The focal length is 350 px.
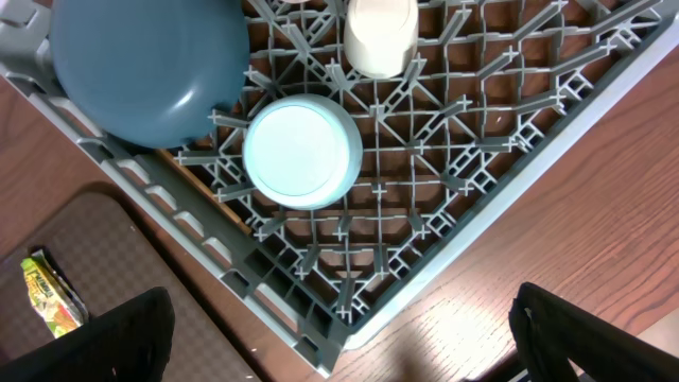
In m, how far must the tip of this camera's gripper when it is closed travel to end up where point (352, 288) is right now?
0.312

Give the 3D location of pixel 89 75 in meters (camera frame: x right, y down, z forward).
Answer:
(-0.231, -0.106, 0.319)

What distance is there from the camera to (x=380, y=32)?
28.3 cm

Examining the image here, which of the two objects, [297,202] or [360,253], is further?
[360,253]

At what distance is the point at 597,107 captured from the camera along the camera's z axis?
345 millimetres

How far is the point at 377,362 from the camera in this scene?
1.399 feet

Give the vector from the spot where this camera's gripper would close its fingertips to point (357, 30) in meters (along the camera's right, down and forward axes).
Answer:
(0.017, -0.166, 0.189)

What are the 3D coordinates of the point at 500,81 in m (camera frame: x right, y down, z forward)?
(0.177, -0.117, 0.370)

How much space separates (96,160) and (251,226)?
0.551 feet

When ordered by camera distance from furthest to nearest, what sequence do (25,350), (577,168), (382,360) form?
(25,350) > (382,360) > (577,168)

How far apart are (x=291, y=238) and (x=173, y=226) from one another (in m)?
0.134

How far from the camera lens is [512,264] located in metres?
0.396

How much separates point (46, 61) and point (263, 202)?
280mm

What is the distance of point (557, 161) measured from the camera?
14.91 inches

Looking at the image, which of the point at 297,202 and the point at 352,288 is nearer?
the point at 297,202

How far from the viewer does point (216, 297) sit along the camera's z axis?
44.0 cm

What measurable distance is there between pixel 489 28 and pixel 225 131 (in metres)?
0.313

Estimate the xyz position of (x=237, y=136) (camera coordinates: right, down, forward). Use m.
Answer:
(-0.115, -0.062, 0.399)

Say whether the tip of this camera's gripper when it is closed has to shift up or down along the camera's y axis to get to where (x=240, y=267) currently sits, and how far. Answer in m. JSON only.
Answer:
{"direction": "down", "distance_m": 0.045}

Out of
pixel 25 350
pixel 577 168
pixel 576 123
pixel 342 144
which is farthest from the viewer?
pixel 25 350

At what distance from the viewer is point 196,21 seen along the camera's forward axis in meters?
0.305

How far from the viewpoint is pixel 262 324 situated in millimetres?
437

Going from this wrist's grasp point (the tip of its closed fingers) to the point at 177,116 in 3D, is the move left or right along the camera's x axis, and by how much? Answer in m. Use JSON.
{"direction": "left", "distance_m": 0.149}

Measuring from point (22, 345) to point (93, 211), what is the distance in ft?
0.740

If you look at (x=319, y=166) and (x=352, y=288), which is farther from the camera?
(x=352, y=288)

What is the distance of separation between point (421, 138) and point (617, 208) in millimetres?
231

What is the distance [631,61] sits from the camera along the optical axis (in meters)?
0.339
